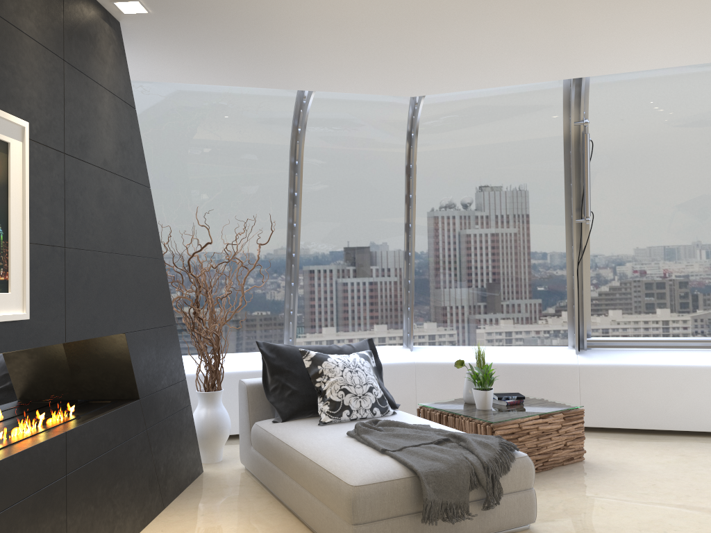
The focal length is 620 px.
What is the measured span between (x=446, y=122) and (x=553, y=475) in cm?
330

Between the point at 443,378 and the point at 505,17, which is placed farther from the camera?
the point at 443,378

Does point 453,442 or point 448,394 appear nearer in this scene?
point 453,442

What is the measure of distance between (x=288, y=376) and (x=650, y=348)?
3632 mm

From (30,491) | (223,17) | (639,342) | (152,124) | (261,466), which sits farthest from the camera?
(639,342)

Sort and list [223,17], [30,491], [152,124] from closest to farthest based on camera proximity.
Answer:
[30,491], [223,17], [152,124]

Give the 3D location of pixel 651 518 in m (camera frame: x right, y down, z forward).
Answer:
(1.73, 1.47, 3.59)

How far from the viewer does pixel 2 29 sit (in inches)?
94.7

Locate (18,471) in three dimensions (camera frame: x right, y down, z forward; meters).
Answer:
(-1.33, 0.81, 2.43)

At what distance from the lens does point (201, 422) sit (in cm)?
488

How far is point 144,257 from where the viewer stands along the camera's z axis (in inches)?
146

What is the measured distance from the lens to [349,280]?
6.34 m

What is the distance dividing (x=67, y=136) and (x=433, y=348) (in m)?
4.47

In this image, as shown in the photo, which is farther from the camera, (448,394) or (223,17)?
(448,394)

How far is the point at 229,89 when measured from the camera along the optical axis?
17.5ft

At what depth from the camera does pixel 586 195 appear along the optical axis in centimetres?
553

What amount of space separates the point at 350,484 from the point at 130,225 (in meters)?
1.89

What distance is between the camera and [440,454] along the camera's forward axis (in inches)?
131

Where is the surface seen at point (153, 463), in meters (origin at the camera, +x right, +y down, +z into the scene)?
(-1.23, 1.21, 3.77)

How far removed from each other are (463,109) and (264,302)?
8.83ft

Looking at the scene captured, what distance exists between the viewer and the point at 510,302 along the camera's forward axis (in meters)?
6.28

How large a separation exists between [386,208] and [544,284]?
5.74 feet

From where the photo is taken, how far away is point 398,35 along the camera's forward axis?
373 centimetres
